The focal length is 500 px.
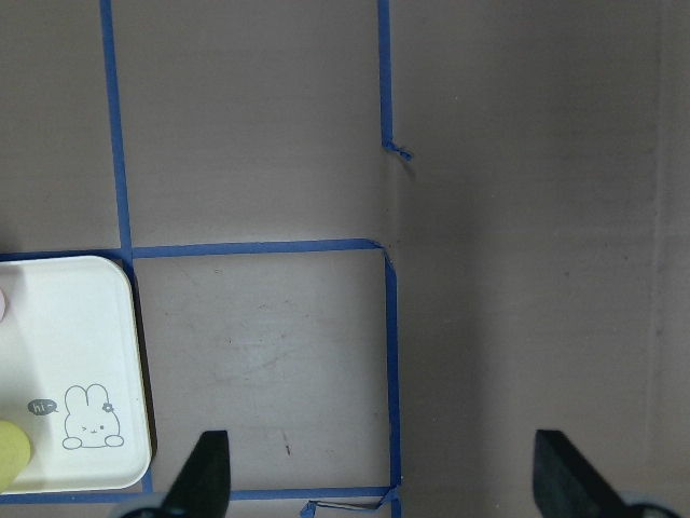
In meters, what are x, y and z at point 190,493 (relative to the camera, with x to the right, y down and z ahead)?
(-0.035, 0.052, 0.111)

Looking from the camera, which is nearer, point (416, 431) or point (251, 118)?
point (251, 118)

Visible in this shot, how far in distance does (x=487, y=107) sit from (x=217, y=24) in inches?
9.64

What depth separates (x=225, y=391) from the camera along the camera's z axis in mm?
470

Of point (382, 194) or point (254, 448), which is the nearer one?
point (382, 194)

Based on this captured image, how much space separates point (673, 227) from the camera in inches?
17.56

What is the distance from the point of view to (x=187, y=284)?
1.503ft

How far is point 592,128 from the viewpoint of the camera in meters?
0.437

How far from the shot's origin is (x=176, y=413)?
47.3 cm

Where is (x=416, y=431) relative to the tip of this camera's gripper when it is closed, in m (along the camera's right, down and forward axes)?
(0.053, 0.103, 0.312)

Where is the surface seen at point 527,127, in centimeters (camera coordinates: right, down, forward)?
(15.7, -11.6, 43.7)

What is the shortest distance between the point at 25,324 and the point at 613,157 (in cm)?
55.5

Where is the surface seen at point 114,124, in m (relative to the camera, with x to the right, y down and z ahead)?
(-0.206, -0.121, 0.442)

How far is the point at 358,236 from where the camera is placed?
1.479 ft

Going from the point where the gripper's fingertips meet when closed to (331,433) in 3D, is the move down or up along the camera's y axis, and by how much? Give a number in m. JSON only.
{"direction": "down", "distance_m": 0.106}

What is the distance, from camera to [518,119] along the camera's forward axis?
0.436 meters

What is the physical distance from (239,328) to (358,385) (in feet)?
0.402

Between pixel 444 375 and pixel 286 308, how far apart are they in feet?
0.524

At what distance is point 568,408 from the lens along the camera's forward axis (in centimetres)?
46.8

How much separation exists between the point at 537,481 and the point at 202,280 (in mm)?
368

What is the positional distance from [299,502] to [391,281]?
23.3 centimetres

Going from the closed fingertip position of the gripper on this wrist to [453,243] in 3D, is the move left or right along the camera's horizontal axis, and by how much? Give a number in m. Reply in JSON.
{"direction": "right", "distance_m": 0.083}

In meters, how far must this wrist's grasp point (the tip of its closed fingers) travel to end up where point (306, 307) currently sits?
0.304

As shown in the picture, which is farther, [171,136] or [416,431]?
[416,431]

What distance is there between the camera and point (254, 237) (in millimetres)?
452
